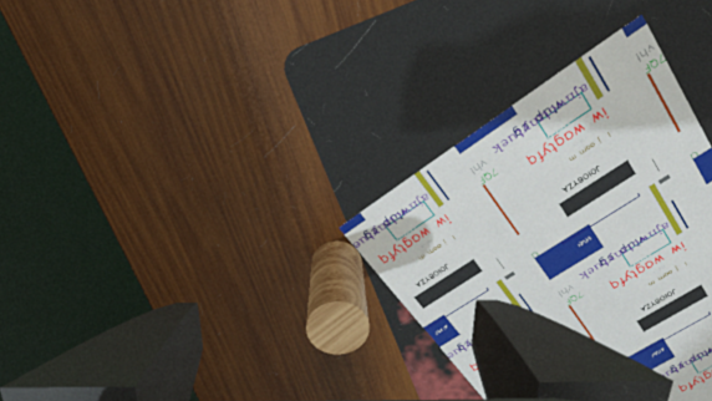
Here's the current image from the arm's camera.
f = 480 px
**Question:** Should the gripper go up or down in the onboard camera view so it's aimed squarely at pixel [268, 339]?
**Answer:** down

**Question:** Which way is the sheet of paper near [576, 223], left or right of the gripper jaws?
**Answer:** right

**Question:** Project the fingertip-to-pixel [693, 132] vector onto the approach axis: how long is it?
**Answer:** 141 mm

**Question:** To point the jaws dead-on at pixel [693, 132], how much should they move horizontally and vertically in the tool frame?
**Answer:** right 214 mm, then up 32 mm

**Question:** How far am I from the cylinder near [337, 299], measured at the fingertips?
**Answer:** 85 mm

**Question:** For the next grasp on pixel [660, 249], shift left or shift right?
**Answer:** right

